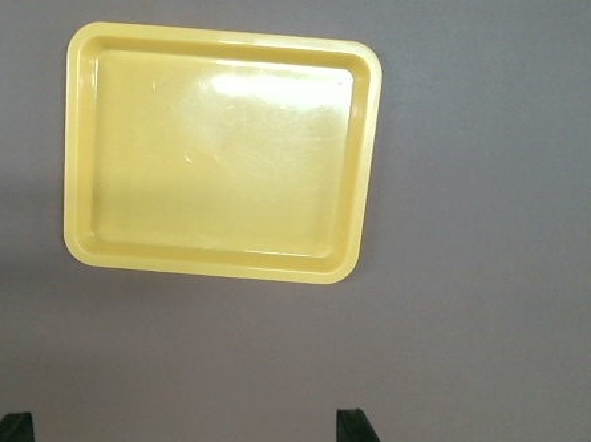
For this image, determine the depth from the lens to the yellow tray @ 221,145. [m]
Roughly 0.582 m

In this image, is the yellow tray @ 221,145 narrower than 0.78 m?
Yes

